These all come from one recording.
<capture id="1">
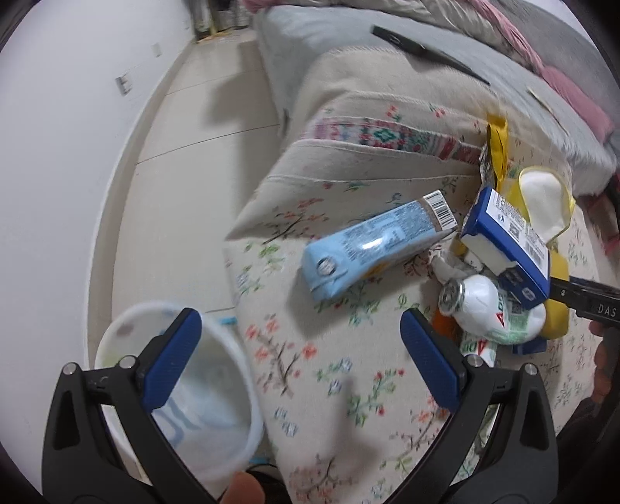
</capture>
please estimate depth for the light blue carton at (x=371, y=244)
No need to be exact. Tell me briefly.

140 mm or so.

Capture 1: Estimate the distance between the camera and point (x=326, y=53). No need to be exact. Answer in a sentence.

That's 165 mm.

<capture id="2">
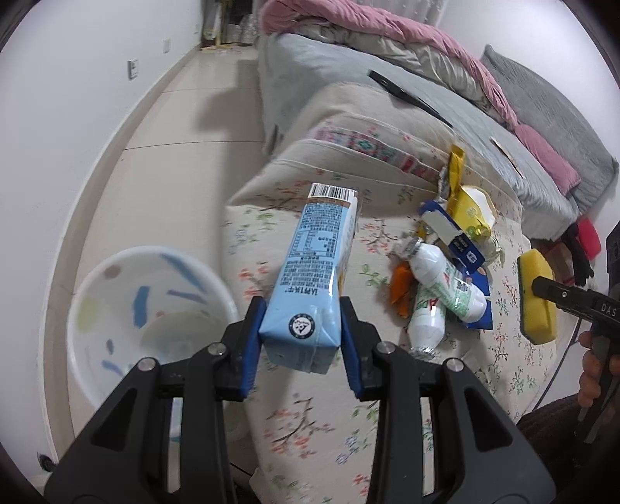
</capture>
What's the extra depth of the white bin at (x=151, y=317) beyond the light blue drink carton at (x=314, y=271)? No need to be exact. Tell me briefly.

198 mm behind.

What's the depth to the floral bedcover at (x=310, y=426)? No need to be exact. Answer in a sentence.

The floral bedcover at (x=310, y=426) sits about 148 mm away.

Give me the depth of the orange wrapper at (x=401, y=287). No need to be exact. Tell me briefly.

Around 222 mm.

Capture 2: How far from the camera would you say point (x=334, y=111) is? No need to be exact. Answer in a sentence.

The depth is 233 mm.

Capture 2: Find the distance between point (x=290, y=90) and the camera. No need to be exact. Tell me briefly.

Roughly 416 mm.

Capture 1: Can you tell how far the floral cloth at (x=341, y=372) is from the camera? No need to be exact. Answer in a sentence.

I'd estimate 156 mm.

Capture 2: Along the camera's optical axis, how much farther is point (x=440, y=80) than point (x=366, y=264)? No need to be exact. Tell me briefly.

548 mm, approximately.

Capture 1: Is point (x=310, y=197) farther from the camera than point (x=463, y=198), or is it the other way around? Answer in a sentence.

That's point (x=463, y=198).

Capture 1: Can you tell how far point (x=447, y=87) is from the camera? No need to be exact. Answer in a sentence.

It's about 145 mm away.

